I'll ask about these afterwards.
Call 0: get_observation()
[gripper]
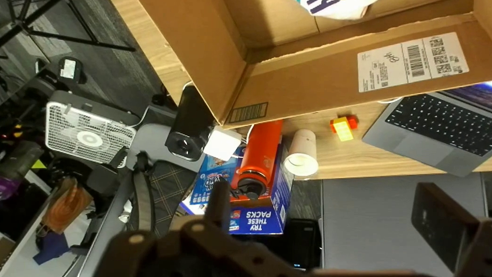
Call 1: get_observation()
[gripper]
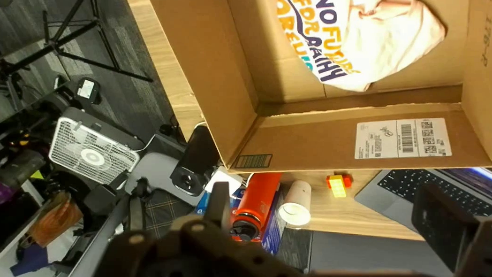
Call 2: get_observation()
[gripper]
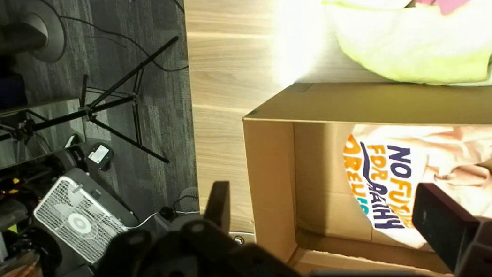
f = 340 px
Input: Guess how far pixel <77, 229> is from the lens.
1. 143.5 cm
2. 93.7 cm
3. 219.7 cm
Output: 3
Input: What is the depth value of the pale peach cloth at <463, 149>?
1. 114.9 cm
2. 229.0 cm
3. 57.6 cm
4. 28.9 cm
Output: 3
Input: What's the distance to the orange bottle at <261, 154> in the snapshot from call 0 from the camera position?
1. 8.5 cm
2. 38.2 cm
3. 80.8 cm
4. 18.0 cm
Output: 3
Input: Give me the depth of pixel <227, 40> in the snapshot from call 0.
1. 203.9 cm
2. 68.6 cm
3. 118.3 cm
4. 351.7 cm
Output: 2
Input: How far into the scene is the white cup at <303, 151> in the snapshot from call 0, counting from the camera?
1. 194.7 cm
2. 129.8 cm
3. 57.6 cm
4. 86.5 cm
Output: 4
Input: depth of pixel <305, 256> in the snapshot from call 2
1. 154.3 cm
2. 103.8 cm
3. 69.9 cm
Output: 3
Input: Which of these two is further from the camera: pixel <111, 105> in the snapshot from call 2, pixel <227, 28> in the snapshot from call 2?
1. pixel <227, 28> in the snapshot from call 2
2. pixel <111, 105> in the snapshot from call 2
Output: 2
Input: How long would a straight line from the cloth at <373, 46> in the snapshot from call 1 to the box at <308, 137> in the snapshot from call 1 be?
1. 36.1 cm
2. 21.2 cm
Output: 2
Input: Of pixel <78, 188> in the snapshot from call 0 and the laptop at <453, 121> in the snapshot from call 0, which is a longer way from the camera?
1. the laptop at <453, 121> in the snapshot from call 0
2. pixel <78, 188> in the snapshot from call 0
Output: 2
